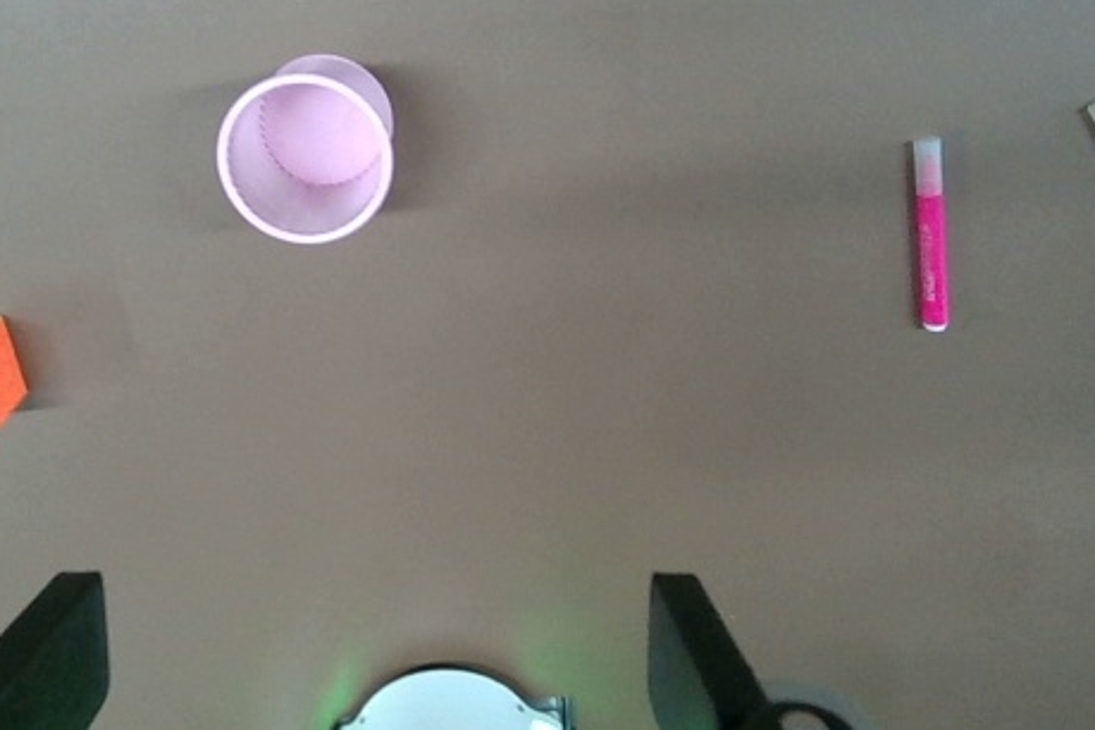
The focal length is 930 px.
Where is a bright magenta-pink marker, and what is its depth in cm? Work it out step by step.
Pixel: (931, 149)
Opposite edges: (928, 137), (933, 330)
Size in pixels = sqrt((933 - 928)^2 + (330 - 137)^2) = 193 px
Physical size: about 12.8 cm
Distance = focal length * physical size / size in pixels = 930 * 12.8 / 193 = 61.7 cm
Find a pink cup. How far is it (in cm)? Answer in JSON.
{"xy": [304, 141], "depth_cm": 55.3}
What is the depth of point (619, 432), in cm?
63.8
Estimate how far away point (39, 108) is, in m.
0.559
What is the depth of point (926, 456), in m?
0.644
